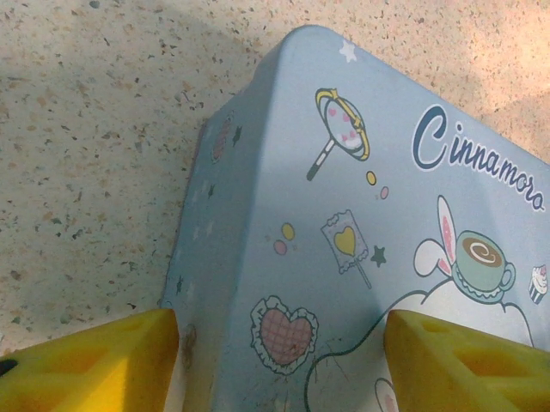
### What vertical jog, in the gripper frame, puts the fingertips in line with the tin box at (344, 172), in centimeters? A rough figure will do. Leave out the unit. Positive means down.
-4

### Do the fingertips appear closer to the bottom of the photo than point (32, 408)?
no

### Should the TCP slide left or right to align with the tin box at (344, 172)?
right

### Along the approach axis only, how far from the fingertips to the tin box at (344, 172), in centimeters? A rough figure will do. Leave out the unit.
2

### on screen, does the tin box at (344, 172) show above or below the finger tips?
above

